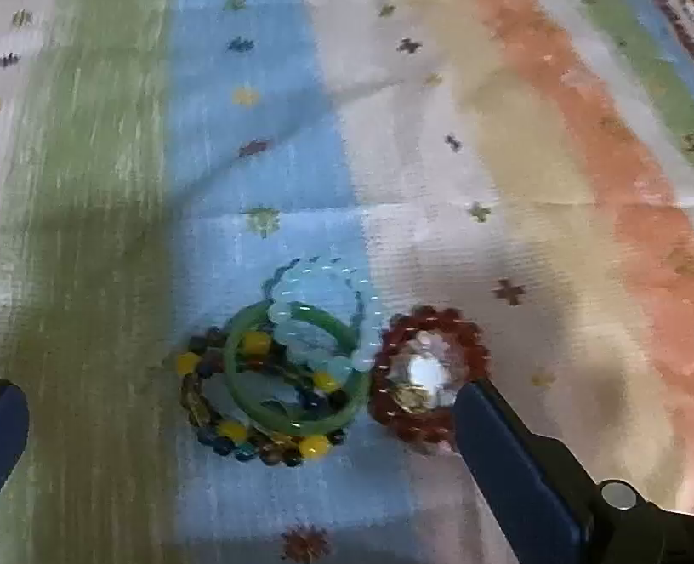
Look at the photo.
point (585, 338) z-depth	30.2 cm
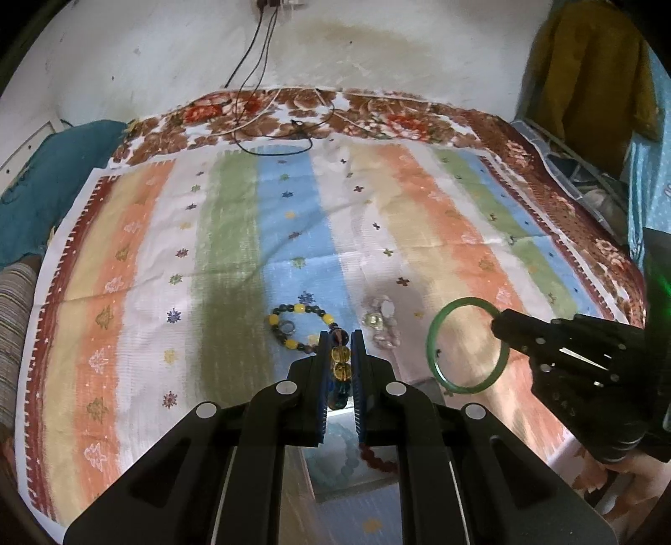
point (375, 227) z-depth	42.7 cm
